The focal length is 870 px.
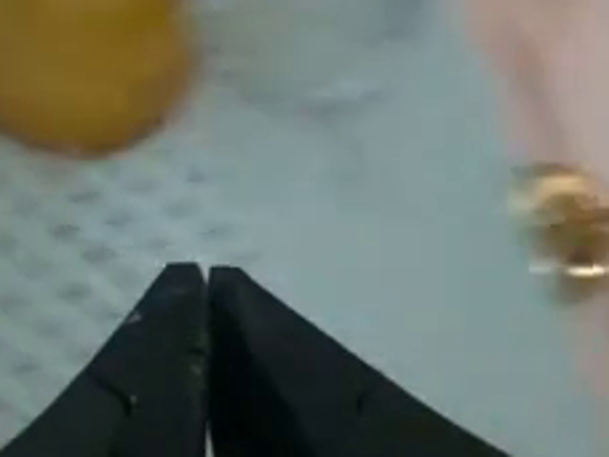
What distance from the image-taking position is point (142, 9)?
0.192 m

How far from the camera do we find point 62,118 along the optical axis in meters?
0.209

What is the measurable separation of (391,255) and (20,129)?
10.6 centimetres

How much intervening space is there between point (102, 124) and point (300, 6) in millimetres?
60

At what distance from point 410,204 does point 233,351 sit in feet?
0.559

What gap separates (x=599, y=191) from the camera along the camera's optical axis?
0.464m

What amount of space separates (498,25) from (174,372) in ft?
1.382

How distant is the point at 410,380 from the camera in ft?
0.788

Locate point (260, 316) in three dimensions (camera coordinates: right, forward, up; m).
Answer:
(-0.005, 0.090, -0.009)

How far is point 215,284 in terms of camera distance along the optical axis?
0.099 metres

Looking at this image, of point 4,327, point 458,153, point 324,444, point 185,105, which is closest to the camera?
point 324,444

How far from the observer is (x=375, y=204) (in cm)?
24.8

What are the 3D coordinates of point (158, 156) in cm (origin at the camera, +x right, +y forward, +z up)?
(-4.0, 23.0, 1.9)

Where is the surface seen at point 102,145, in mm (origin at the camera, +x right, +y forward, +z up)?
(-52, 219, 21)

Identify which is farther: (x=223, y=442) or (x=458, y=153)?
(x=458, y=153)

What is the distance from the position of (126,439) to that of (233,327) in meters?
0.026

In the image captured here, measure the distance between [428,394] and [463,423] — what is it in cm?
1.2

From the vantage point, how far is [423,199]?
25.3cm

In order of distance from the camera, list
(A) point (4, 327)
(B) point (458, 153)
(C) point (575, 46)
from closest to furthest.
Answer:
(A) point (4, 327), (B) point (458, 153), (C) point (575, 46)

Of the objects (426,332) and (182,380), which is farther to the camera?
(426,332)

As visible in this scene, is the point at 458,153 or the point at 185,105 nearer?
the point at 185,105

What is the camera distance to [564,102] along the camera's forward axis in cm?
46.8

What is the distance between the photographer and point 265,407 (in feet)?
0.256
